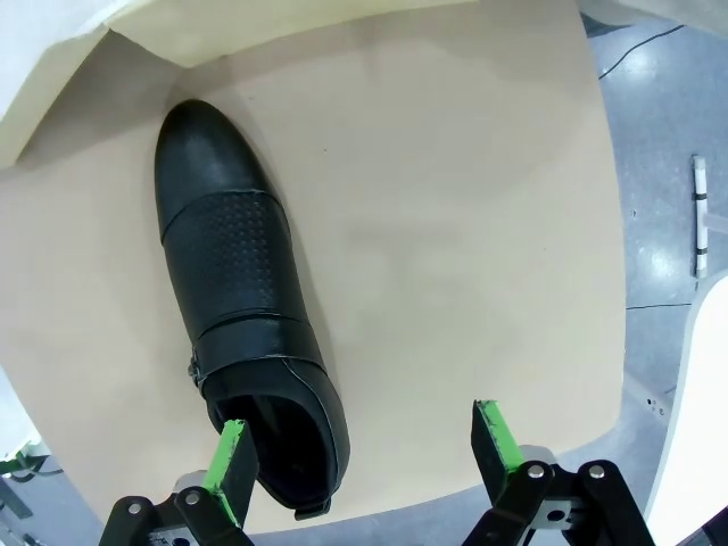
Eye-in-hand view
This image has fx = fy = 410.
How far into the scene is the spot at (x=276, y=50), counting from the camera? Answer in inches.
9.6 inches
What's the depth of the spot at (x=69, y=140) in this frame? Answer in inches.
9.8 inches
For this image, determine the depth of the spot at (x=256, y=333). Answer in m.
0.209 meters
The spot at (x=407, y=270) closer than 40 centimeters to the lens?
yes
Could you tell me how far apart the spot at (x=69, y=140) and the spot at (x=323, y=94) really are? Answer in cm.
19.9 centimeters
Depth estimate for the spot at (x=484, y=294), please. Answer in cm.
30.6 centimeters
